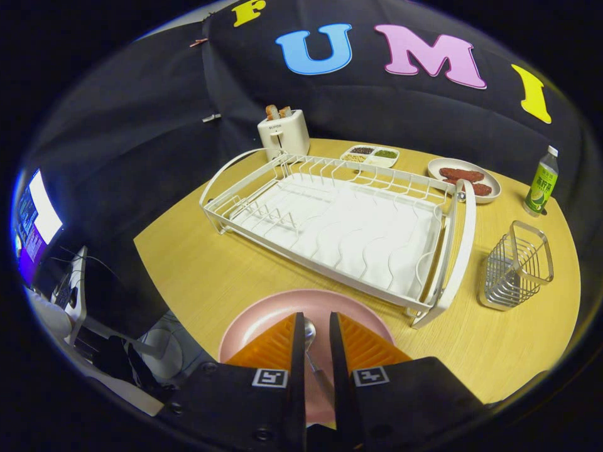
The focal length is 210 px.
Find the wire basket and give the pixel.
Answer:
(516, 267)

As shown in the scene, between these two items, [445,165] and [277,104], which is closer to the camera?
[445,165]

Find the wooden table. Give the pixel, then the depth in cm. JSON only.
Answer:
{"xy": [193, 263], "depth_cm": 34.8}

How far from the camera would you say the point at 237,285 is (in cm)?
29.2

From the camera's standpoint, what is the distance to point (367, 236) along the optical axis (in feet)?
0.993

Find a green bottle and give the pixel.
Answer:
(541, 183)

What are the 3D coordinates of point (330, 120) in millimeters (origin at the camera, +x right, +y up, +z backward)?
(100, 455, -671)

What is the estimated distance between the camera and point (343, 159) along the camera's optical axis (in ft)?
1.732

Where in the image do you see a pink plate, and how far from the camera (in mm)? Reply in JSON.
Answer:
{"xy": [262, 320], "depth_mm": 212}

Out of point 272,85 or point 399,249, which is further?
point 272,85

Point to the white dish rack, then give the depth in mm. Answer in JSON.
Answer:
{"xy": [343, 220], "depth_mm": 342}

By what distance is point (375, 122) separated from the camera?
0.588 metres

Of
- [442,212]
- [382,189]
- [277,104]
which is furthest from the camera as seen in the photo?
[277,104]

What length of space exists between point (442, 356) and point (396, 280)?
0.427 ft

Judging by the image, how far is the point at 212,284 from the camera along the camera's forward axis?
0.303 metres

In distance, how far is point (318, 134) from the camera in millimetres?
747

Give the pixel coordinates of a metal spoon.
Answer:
(310, 331)

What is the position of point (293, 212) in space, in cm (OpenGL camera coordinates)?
(-1.6, 2.9, -38.7)

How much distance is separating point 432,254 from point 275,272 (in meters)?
0.231

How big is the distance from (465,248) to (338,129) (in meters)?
0.711

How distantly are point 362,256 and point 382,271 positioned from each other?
0.130 ft

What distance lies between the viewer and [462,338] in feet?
0.480

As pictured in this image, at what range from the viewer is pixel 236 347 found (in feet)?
0.613
